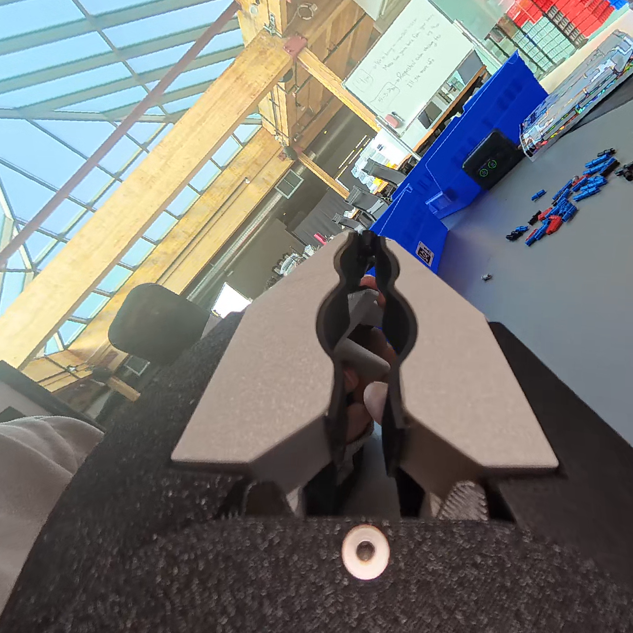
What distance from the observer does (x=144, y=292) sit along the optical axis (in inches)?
10.44

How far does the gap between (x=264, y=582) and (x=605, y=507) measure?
4.9cm

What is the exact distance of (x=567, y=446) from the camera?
6.4 cm

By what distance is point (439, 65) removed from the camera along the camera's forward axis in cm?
273.9

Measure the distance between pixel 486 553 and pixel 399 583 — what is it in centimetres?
1.2

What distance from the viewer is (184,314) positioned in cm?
27.8

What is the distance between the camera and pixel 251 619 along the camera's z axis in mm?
49

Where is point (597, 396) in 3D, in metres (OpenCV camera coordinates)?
(0.137, 0.038, 0.177)

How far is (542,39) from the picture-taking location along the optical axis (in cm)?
417.7

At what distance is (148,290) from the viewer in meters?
0.266

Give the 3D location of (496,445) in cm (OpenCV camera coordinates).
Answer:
(3.1, 2.1, 6.5)

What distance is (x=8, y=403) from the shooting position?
2.439ft

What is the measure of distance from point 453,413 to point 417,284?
43 mm

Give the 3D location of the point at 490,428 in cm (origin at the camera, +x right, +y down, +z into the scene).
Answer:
(3.1, 1.9, 6.8)

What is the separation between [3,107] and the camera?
17.080 feet
